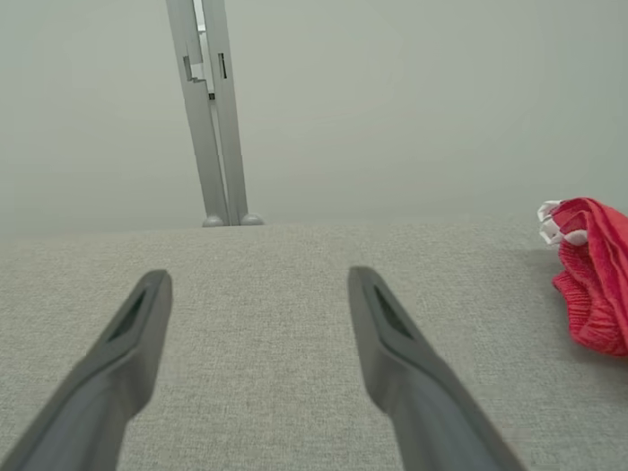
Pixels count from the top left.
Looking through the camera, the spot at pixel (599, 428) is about 235 millimeters away.
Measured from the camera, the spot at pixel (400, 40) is 640 millimeters away.
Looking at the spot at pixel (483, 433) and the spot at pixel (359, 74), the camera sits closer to the spot at pixel (483, 433).
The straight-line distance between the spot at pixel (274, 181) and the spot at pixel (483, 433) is 683 millimeters.
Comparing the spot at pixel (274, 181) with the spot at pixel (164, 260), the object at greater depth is the spot at pixel (274, 181).
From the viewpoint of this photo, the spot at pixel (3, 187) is 721 millimeters away.
